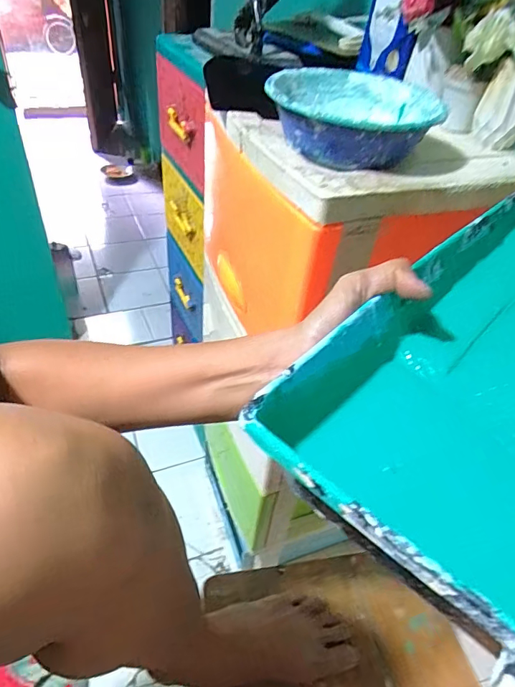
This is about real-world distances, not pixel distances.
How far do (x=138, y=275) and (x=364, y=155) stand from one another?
212.7 centimetres

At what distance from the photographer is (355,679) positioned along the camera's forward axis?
50.5 centimetres

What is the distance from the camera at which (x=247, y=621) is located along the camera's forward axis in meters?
0.519

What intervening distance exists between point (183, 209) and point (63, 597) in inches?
39.40

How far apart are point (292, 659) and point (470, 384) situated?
397 mm

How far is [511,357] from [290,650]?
1.339ft

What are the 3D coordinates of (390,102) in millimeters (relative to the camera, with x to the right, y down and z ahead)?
(172, -312, 594)

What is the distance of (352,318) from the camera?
26.8cm

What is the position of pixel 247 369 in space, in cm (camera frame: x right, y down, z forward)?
(-0.6, 1.6, 28.3)

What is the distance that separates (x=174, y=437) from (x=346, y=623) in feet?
3.466

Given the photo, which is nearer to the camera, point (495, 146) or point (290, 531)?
point (495, 146)

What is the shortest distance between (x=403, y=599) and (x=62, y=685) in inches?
35.47

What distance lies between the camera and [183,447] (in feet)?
5.038

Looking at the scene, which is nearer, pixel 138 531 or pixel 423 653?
pixel 138 531

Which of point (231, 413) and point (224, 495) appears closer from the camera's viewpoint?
point (231, 413)

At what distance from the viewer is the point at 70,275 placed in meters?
2.250

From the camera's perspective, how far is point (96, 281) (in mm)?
2459

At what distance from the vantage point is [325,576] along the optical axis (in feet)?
1.928

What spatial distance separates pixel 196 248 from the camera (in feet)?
3.562

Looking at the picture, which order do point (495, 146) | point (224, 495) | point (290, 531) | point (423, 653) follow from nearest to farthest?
point (423, 653), point (495, 146), point (290, 531), point (224, 495)

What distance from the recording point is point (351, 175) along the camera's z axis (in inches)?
18.89

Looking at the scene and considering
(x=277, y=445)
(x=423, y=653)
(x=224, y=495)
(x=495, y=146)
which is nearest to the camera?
(x=277, y=445)

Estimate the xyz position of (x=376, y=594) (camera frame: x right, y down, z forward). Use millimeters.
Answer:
(149, 313, 572)
